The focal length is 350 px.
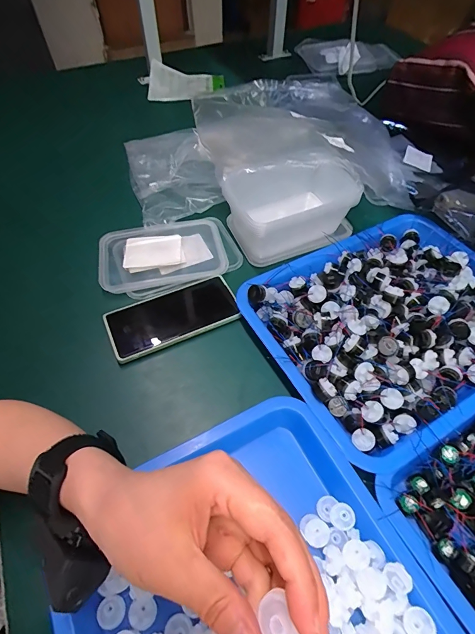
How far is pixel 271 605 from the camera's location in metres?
0.162

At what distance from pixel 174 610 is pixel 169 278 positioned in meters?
0.346

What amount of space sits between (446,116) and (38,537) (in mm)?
836

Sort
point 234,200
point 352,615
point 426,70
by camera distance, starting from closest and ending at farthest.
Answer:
point 352,615, point 234,200, point 426,70

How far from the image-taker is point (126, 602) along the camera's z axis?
0.281 meters

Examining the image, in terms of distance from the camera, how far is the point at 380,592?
0.269 m

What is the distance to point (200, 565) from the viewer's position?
0.164 meters

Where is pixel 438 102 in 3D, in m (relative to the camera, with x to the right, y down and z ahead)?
(0.364, -0.389, 0.641)

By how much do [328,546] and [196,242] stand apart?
0.383m

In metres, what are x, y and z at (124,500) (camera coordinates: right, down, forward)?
(-0.058, 0.094, 0.181)

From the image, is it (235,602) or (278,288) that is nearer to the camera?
(235,602)

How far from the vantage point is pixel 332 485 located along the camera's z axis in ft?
1.098

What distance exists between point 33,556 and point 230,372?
0.784ft

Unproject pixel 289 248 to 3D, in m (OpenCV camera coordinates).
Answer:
(0.072, -0.095, 0.491)

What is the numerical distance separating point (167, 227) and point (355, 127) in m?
0.391

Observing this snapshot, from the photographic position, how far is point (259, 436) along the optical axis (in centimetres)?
36.4

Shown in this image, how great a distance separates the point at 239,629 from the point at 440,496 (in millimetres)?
235

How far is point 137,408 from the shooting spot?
38.8 cm

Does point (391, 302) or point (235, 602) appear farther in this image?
point (391, 302)

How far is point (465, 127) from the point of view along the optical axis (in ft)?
2.033

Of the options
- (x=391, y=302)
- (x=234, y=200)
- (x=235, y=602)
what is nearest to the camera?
(x=235, y=602)

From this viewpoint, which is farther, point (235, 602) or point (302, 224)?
point (302, 224)

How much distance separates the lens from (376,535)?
0.302 metres
